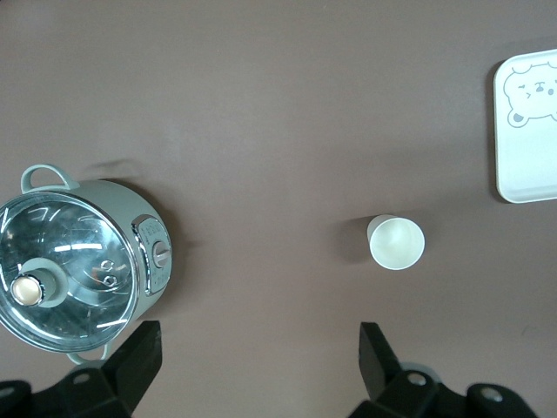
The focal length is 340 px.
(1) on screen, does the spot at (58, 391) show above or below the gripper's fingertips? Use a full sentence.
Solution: In the frame, the spot at (58, 391) is below the gripper's fingertips.
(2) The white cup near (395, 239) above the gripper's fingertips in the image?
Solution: Yes.
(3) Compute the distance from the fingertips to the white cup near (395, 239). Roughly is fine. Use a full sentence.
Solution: From the fingertips, the distance to the white cup near (395, 239) comes to 37 cm.
